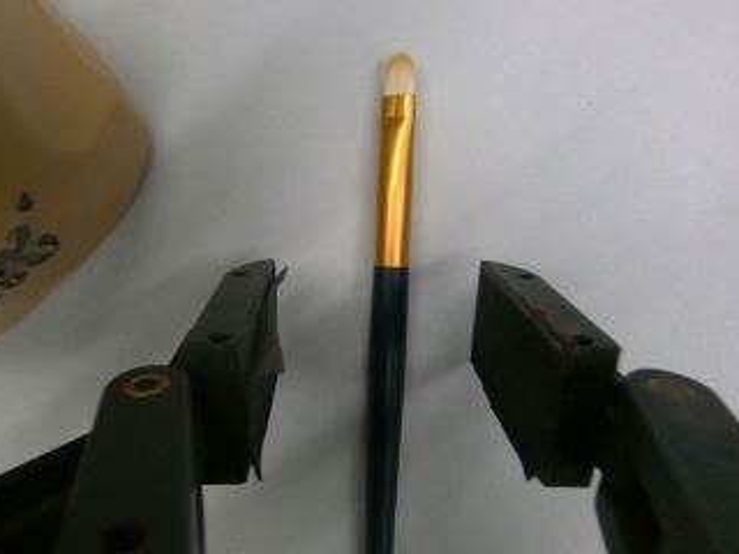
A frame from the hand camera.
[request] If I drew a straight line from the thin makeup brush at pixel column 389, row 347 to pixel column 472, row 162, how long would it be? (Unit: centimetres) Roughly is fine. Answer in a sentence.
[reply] The thin makeup brush at pixel column 389, row 347 and pixel column 472, row 162 sit about 4 cm from each other.
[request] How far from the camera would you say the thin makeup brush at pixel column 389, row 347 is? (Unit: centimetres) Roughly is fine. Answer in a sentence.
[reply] The z-distance from the camera to the thin makeup brush at pixel column 389, row 347 is 11 cm.
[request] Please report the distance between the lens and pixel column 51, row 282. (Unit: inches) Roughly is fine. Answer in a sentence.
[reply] Looking through the camera, pixel column 51, row 282 is about 4 in away.
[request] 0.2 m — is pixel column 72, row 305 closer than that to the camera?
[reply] Yes
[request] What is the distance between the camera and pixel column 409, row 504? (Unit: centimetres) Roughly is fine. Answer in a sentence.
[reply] Pixel column 409, row 504 lies at roughly 11 cm from the camera.
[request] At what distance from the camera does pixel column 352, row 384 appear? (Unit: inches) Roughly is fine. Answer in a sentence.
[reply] The distance between the lens and pixel column 352, row 384 is 4 in.
